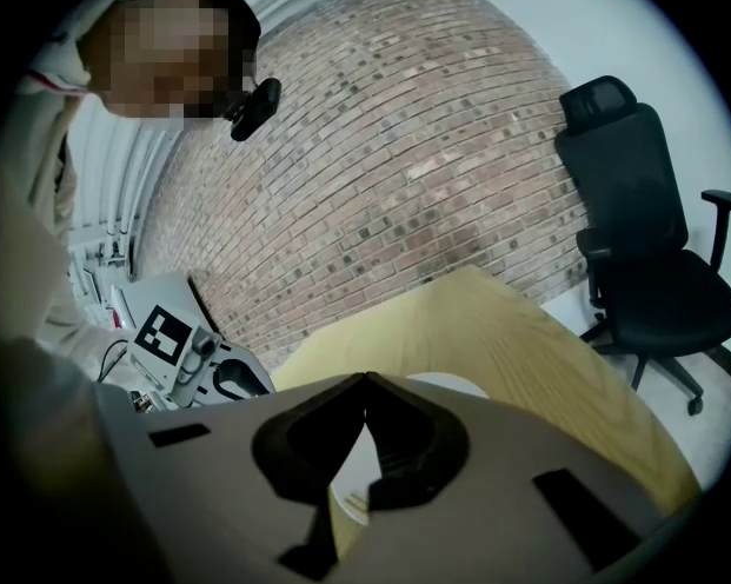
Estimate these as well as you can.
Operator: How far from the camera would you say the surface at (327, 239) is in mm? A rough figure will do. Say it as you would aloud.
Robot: seven hundred forty-five millimetres
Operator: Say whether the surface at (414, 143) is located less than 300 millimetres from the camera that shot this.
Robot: no
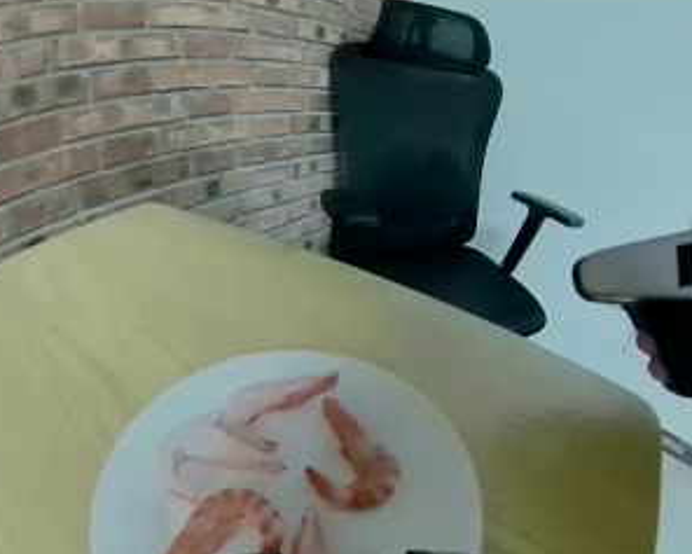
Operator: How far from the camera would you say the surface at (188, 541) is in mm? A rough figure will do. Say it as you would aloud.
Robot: ninety-seven millimetres
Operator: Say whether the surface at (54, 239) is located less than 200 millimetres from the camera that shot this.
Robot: no
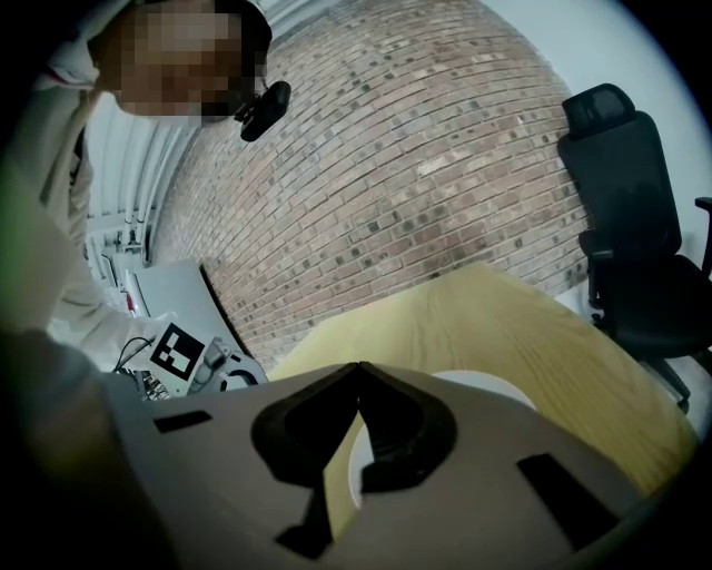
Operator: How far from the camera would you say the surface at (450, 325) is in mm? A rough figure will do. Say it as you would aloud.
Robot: two hundred forty-seven millimetres
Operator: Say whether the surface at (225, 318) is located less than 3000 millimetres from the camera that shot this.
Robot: yes
